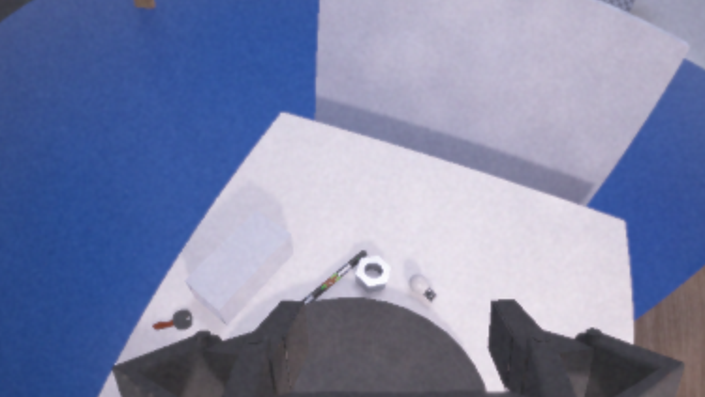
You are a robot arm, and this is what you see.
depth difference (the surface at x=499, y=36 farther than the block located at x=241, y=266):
148 mm
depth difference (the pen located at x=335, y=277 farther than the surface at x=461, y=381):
71 mm
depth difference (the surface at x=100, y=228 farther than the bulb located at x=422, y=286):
1091 mm
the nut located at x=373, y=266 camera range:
423 mm
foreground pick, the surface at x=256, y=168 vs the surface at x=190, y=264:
the surface at x=190, y=264
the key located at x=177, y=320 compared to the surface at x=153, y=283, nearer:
the key located at x=177, y=320
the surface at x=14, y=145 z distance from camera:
1758 mm
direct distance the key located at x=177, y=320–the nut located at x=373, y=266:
212 mm
